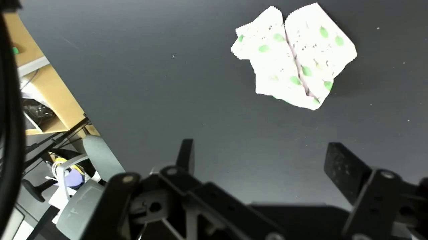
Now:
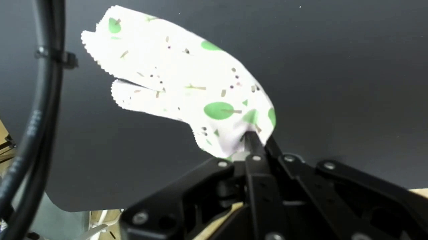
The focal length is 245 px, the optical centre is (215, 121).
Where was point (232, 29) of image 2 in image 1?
[331, 121]
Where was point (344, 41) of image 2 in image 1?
out of view
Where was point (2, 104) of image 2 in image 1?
[105, 128]
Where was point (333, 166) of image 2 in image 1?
on the gripper
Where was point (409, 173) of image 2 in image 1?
out of view
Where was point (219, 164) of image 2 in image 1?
on the gripper
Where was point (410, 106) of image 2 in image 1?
out of view
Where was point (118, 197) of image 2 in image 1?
hidden
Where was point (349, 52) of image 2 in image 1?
out of view
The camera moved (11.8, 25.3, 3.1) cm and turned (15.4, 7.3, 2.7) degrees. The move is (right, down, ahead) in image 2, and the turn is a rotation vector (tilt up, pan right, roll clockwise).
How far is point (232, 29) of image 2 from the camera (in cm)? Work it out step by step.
Match in image 1: (331, 121)
Lens distortion: small
Without the rotation = (331, 121) rotated by (-15.4, -7.3, -2.7) degrees = (299, 182)
Parallax in y = 182 - 29 = 153 px
Pixels from centre = 182 - 121 = 61 px
Depth = (focal length * move down - pixels from centre * move ahead) / parallax = (245 * 25.3 - 61 * 3.1) / 153 = (6198.5 - 189.1) / 153 = 6009.4 / 153 = 39.3 cm
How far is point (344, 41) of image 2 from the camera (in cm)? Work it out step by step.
Match in image 1: out of view, so can't triangulate
Depth by eye ~ 36.4 cm
